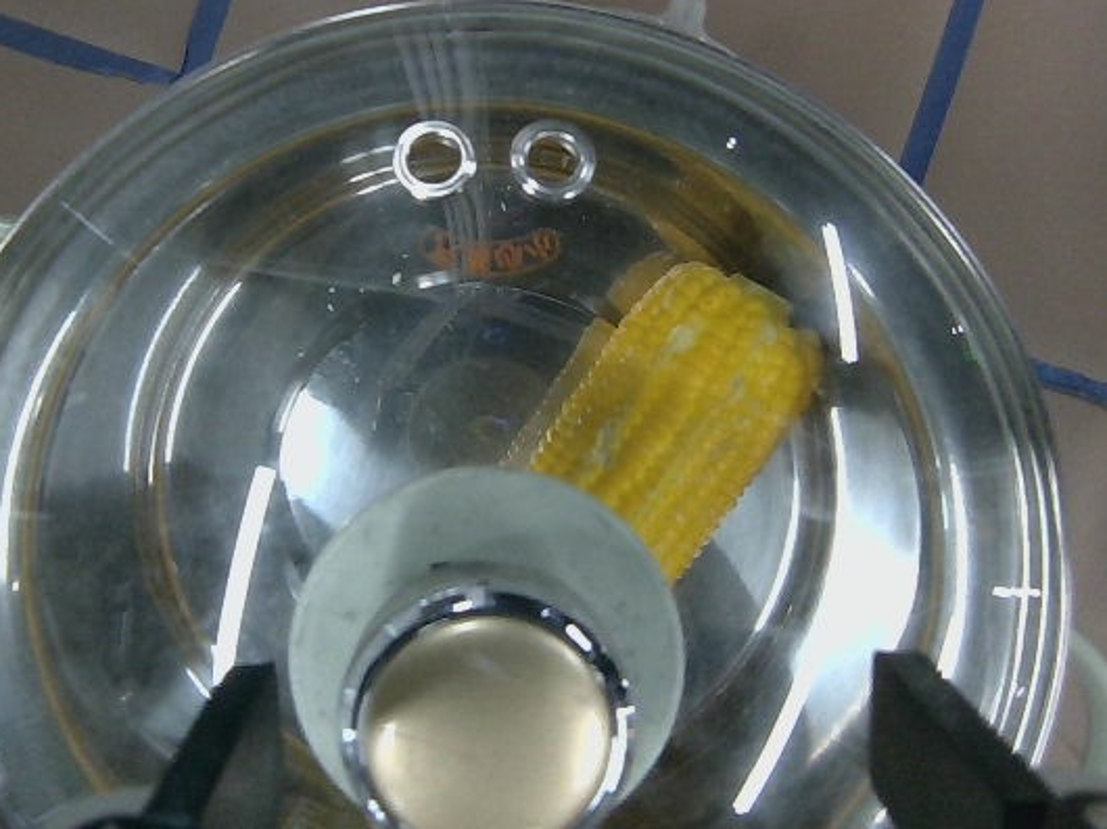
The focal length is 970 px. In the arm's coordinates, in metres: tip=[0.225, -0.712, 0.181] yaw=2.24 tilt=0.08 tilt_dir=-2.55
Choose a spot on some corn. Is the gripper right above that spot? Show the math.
Corn: pixel (694, 389)
Going straight down, the gripper lands at: (571, 684)
Offset right in the image ≈ 0.038 m
Offset up in the image ≈ 0.042 m
Image right, in the arm's axes = (cos(yaw), sin(yaw)) = (cos(2.24), sin(2.24)) = (-0.620, 0.784)
Image up, in the arm's axes = (-sin(yaw), cos(yaw)) = (-0.784, -0.620)
Move = offset right * image right + offset up * image up = 0.038 * (-0.620, 0.784) + 0.042 * (-0.784, -0.620) = (-0.056, 0.004) m
New position = tip + move = (0.225, -0.712) + (-0.056, 0.004) = (0.169, -0.708) m
Distance to move = sqrt((-0.056)^2 + 0.004^2) = 0.056 m
Lined up (within 0.02 m)? 0.056 >= 0.02, so no
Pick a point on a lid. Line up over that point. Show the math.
Lid: pixel (234, 333)
Going straight down, the gripper lands at: (571, 684)
Offset right in the image ≈ -0.081 m
Offset up in the image ≈ 0.057 m
Image right, in the arm's axes = (cos(yaw), sin(yaw)) = (cos(2.24), sin(2.24)) = (-0.620, 0.784)
Image up, in the arm's axes = (-sin(yaw), cos(yaw)) = (-0.784, -0.620)
Move = offset right * image right + offset up * image up = -0.081 * (-0.620, 0.784) + 0.057 * (-0.784, -0.620) = (0.006, -0.099) m
New position = tip + move = (0.225, -0.712) + (0.006, -0.099) = (0.231, -0.811) m
Distance to move = sqrt(0.006^2 + (-0.099)^2) = 0.099 m
Lined up before moving (within 0.02 m)? 0.099 >= 0.02, so no
